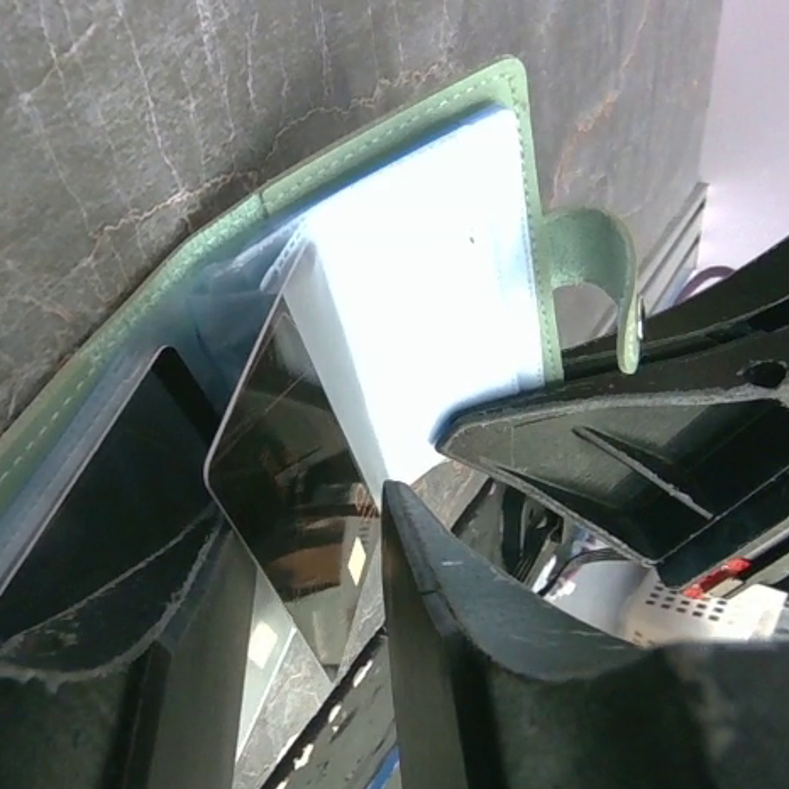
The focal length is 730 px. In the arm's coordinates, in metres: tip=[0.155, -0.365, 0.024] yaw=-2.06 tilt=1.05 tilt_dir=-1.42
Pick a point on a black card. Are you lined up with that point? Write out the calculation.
Black card: at (297, 457)
Spot straight below the gripper: (313, 499)
Gap right in the picture: about -0.008 m
Gap up in the picture: about 0.013 m
Picture right, in the arm's axes = (cos(yaw), sin(yaw)) = (cos(-2.06), sin(-2.06)) = (-0.470, -0.883)
Picture up, in the arm's axes = (-sin(yaw), cos(yaw)) = (0.883, -0.470)
Move = gap right * picture right + gap up * picture up = -0.008 * (-0.470, -0.883) + 0.013 * (0.883, -0.470) = (0.015, 0.001) m
New position = tip + move = (0.155, -0.365) + (0.015, 0.001) = (0.170, -0.364) m
Distance to move = sqrt(0.015^2 + 0.001^2) = 0.015 m
Lined up (within 0.02 m)? 0.015 < 0.02, so yes
